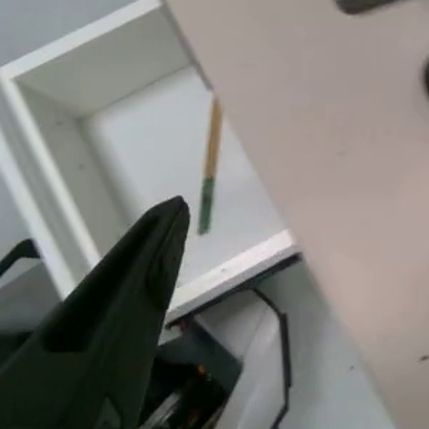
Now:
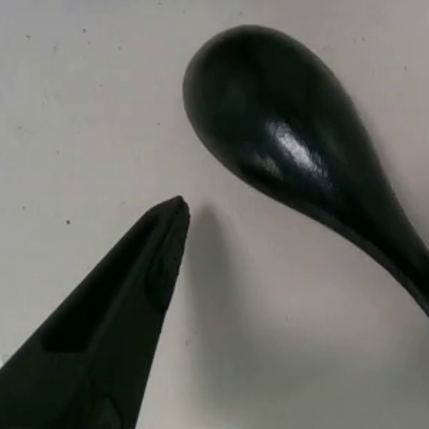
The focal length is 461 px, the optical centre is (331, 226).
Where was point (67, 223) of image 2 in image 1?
[343, 154]
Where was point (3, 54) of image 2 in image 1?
[310, 50]
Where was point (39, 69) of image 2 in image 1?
[331, 60]
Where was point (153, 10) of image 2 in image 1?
[402, 31]
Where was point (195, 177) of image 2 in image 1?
[424, 134]
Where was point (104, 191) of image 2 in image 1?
[368, 137]
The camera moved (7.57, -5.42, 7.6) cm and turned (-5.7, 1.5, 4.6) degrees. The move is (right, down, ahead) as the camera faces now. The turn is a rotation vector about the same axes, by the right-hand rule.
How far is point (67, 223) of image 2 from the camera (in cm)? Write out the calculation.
In image 1: (343, 154)
Lens distortion: small
Corrected for the turn = (343, 154) rotated by (5.7, -1.5, -4.6) degrees = (323, 106)
Shift in x = 323 - 67 = 256 px
Pixels from centre = 323 - 331 = -8 px
Depth = (focal length × move right - pixels from centre × move ahead) / shift = (461 × 7.57 - (-8) × 7.6) / 256 = (3489.77 - (-60.8)) / 256 = 3550.57 / 256 = 13.9 cm
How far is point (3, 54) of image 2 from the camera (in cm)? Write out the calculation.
In image 1: (310, 50)
Lens distortion: too large to triangulate
Depth by eye ≈ 13.8 cm
